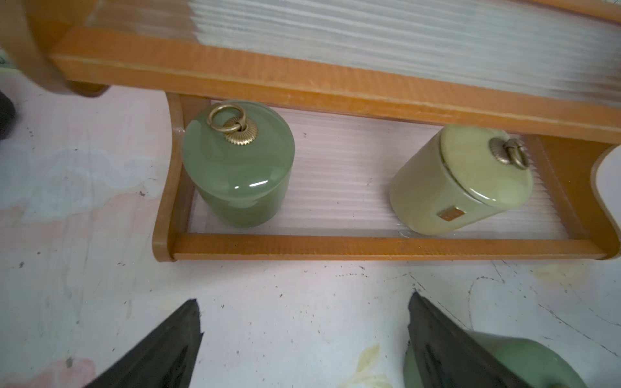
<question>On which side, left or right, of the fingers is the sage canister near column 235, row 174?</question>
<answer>left</answer>
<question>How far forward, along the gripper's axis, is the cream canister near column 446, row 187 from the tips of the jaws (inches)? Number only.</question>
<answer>3.5</answer>
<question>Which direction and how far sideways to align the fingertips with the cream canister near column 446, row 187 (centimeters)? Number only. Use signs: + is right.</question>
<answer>+10.9</answer>
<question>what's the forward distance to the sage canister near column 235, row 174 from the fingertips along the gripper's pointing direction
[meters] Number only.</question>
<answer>0.063</answer>
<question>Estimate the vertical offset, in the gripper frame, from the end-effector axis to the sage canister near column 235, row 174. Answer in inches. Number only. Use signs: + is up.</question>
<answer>+1.3</answer>
